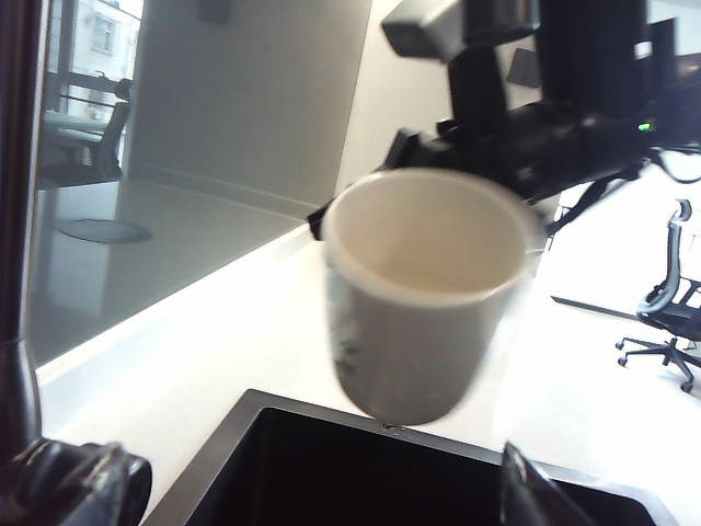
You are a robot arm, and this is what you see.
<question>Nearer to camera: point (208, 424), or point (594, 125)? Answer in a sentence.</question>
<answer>Measured from the camera, the closer of point (208, 424) and point (594, 125) is point (594, 125).</answer>
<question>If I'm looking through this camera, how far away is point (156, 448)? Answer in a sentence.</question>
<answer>The range from the camera to point (156, 448) is 15.4 inches.</answer>
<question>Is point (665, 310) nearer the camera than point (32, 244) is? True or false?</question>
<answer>false</answer>
